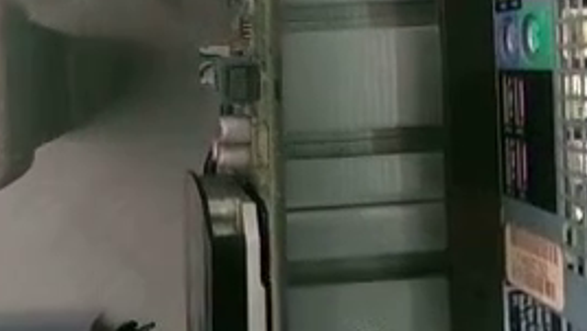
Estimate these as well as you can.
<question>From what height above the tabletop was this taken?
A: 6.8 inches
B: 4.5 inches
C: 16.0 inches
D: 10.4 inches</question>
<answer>D: 10.4 inches</answer>
